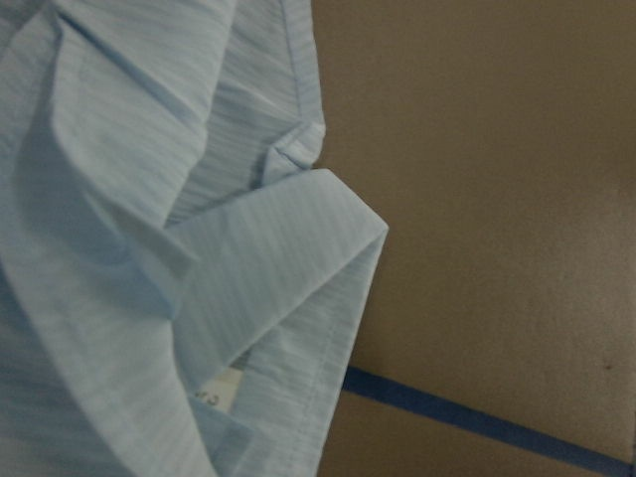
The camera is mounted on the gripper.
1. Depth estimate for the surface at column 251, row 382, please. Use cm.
about 16.3 cm
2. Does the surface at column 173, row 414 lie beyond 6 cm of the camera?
yep
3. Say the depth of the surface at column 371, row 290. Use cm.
about 19.8 cm
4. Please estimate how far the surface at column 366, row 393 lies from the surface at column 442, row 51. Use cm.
about 18.1 cm
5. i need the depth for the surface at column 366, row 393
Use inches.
about 7.4 in
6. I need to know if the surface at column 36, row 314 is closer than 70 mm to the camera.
nope
